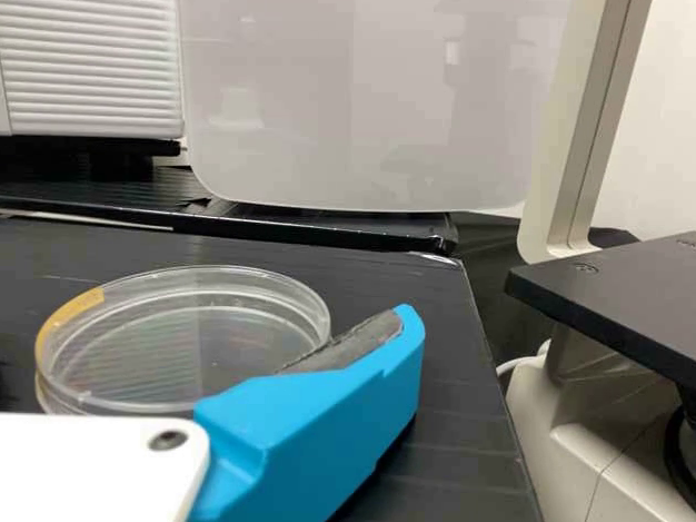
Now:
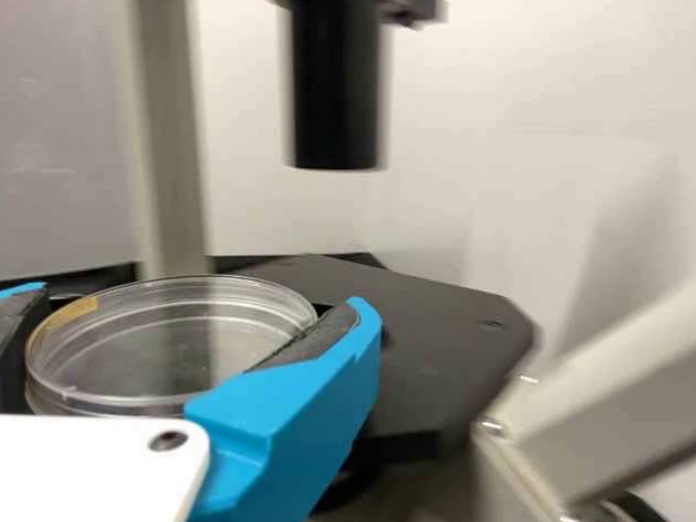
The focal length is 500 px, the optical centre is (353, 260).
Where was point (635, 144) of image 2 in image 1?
out of view
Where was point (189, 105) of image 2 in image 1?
[635, 46]
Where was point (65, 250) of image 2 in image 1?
[413, 190]
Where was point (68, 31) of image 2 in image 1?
out of view
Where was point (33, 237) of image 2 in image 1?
[392, 173]
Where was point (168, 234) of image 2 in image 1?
[568, 190]
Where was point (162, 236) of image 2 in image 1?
[562, 192]
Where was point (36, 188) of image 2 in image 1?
[406, 125]
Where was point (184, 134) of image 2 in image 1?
[619, 79]
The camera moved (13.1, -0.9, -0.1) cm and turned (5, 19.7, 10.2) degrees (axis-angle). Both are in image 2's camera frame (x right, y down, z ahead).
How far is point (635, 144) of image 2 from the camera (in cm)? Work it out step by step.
In image 1: out of view, so can't triangulate
Depth: about 35.8 cm
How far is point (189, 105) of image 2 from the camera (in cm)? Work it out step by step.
In image 1: (635, 46)
Lens distortion: small
Corrected for the turn = (635, 46) rotated by (-5, -19.7, -10.2) degrees = (403, 89)
Disparity in x = 403 - 189 = 214 px
Pixels from centre = 403 - 353 = 50 px
Depth = (focal length * move right - pixels from centre * move ahead) / disparity = (500 * 13.1 - 50 * (-0.1)) / 214 = (6550 - (-5)) / 214 = 6555 / 214 = 30.6 cm
